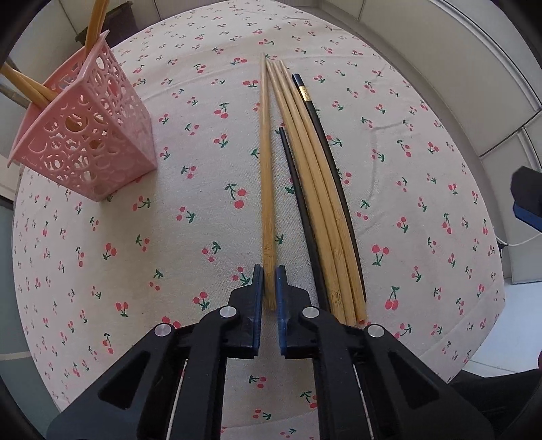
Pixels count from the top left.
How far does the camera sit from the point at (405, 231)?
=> Around 13.2 centimeters
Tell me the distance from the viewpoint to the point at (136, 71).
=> Around 16.1 centimeters
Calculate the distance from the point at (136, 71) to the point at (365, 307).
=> Around 32.4 centimeters
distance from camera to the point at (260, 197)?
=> Around 13.5 centimeters
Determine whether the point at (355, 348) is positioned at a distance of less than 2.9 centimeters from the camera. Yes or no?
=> No
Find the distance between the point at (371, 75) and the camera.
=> Around 17.2 centimeters
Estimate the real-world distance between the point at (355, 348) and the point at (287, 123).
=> Around 14.7 centimeters
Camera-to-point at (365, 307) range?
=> Around 11.6 centimeters
